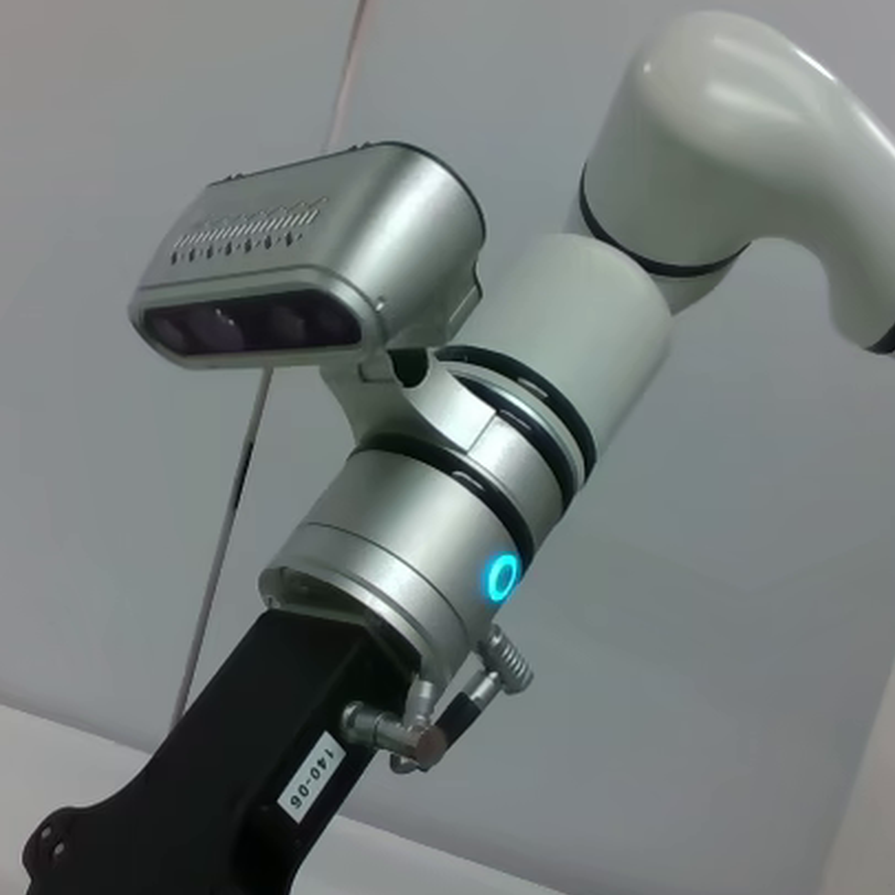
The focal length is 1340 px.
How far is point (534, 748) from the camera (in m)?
0.79
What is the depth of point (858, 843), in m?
1.76
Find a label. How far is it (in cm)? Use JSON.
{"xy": [309, 779], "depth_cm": 36.0}
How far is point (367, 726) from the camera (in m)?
0.37
